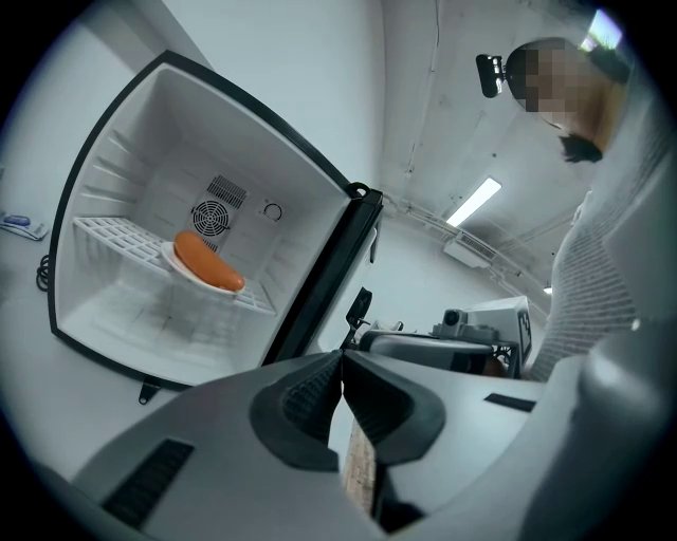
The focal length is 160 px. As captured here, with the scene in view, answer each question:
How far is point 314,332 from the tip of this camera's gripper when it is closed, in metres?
0.15

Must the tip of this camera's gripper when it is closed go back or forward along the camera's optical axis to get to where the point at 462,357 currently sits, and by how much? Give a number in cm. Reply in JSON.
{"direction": "back", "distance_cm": 2.1}

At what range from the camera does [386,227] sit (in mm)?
3283

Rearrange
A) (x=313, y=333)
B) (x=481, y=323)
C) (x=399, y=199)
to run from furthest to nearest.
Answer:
(x=399, y=199) → (x=313, y=333) → (x=481, y=323)

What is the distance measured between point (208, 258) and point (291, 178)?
0.20 metres

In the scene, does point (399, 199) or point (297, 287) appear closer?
point (297, 287)

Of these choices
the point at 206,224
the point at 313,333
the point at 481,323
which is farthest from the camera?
the point at 206,224

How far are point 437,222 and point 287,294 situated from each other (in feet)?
11.47

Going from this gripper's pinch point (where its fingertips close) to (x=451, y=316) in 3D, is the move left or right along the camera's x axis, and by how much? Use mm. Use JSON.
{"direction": "right", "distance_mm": 116}

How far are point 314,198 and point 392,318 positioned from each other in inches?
120.79

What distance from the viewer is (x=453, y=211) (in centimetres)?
233.3

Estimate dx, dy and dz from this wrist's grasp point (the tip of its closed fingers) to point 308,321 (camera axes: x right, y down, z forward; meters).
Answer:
(-0.059, 0.024, 0.129)

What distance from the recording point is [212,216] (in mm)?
293

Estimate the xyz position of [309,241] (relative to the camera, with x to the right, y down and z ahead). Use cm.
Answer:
(-5.7, -5.6, 28.4)

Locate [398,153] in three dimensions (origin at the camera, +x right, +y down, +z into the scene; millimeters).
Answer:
(812, -1686, 1896)

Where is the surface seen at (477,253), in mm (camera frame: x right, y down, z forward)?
(2644, -371, 2539)

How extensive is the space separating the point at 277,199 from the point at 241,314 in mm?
314

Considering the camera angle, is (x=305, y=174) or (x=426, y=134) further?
(x=426, y=134)

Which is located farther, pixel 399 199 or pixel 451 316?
pixel 399 199

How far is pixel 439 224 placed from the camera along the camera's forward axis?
9.451ft

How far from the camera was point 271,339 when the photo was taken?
0.25m

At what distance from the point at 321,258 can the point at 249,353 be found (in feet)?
0.79

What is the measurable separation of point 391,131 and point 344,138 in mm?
1011

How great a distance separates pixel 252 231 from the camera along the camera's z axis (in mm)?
363

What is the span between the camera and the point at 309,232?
297 mm

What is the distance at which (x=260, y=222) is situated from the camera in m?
0.37

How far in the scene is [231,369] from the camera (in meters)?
0.25
